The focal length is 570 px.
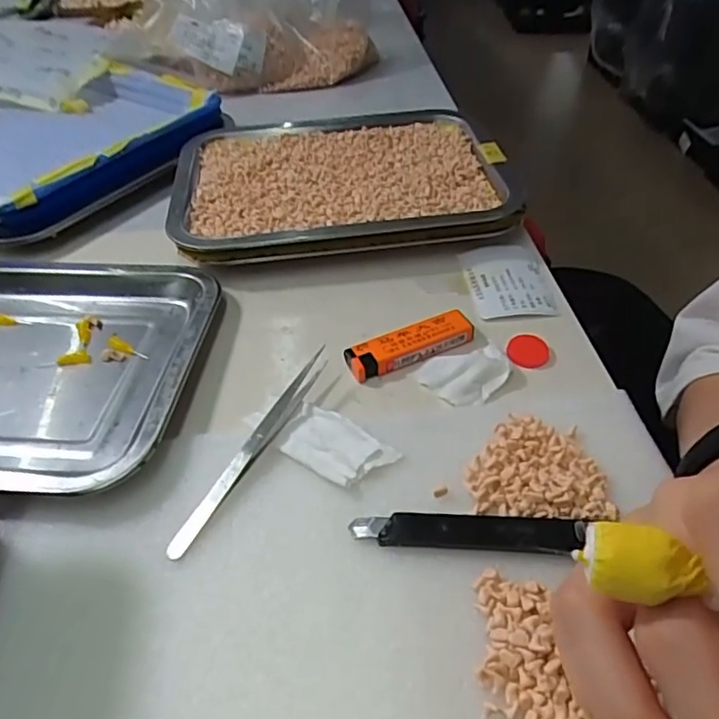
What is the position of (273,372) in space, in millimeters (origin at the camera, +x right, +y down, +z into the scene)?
(-53, 8, 345)

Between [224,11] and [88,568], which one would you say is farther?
[224,11]

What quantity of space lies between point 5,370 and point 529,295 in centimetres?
33.9

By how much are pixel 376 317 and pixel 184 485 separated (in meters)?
0.166

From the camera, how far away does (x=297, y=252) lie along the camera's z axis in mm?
396

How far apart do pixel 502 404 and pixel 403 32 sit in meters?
0.613

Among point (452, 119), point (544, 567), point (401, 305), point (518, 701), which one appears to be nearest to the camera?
point (518, 701)

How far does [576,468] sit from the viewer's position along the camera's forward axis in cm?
28.2

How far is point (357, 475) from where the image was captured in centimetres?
28.4

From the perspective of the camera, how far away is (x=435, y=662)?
225mm

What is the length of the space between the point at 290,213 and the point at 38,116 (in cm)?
32.7

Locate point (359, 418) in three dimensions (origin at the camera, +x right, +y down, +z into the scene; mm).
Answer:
(0, 33, 316)

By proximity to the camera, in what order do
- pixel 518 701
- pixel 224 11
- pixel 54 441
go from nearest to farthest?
pixel 518 701 < pixel 54 441 < pixel 224 11

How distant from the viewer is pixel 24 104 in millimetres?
567

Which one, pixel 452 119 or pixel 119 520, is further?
pixel 452 119

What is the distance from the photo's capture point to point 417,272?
0.409 meters

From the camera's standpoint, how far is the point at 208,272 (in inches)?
15.53

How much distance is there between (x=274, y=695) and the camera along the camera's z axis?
219 mm

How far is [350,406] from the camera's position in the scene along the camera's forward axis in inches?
12.75

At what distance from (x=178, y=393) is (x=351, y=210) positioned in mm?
189

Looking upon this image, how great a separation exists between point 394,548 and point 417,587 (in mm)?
20

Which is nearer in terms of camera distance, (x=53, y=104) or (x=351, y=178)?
(x=351, y=178)

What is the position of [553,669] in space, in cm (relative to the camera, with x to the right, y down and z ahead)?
(7.3, 11.7, 21.3)
